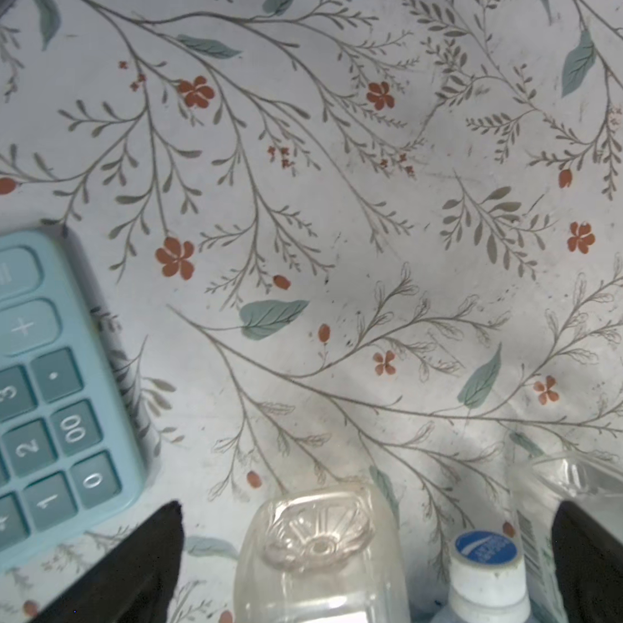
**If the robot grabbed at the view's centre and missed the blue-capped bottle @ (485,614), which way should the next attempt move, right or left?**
Right.

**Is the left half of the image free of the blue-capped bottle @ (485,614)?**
Yes.

